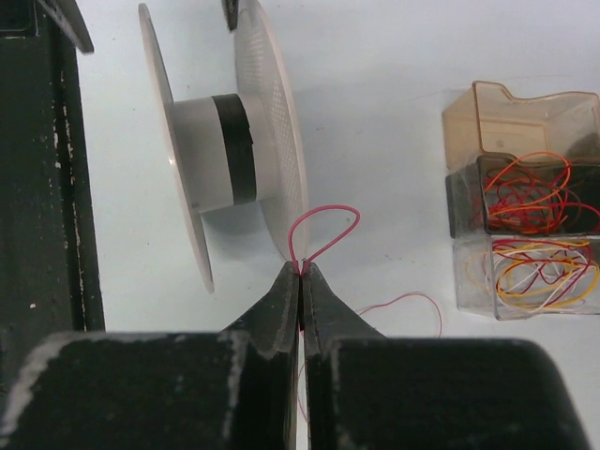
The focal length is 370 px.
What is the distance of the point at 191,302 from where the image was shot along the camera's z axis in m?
0.35

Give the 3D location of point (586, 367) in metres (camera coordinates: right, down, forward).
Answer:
(0.331, 0.164, 0.425)

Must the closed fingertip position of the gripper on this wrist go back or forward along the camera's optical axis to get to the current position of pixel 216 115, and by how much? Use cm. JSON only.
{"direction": "forward", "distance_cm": 9.1}

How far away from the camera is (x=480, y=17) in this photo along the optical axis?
473mm

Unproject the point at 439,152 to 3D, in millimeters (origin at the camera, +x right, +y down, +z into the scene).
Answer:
(159, -88, 429)

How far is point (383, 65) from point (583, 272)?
31.5 cm

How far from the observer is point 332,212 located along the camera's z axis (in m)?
0.39

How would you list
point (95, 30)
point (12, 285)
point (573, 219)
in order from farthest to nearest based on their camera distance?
point (573, 219) → point (95, 30) → point (12, 285)

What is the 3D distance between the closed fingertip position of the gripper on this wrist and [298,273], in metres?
0.02

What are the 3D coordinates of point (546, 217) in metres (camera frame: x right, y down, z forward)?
(0.261, -0.010, 0.392)

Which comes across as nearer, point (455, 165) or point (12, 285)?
point (12, 285)

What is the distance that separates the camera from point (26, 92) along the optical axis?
0.35 meters

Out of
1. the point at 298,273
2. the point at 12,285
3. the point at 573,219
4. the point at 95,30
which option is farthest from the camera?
the point at 573,219

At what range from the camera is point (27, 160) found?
1.106ft

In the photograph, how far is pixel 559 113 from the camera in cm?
43.8

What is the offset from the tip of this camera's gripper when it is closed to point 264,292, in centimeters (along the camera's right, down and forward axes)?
(-3.8, 4.7, 21.6)

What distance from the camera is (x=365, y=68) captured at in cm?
42.6

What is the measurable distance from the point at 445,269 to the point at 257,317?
36.2cm

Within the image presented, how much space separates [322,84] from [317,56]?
3.5 centimetres

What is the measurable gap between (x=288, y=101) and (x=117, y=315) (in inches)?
10.39

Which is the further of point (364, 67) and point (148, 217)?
point (364, 67)

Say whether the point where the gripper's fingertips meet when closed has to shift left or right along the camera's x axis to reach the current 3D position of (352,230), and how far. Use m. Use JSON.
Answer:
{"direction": "right", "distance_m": 0.053}

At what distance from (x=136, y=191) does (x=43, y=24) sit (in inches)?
7.48

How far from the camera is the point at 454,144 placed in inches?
16.21

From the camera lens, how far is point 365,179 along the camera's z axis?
1.329 feet

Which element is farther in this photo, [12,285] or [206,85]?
[206,85]

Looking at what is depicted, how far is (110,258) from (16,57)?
21.4 centimetres
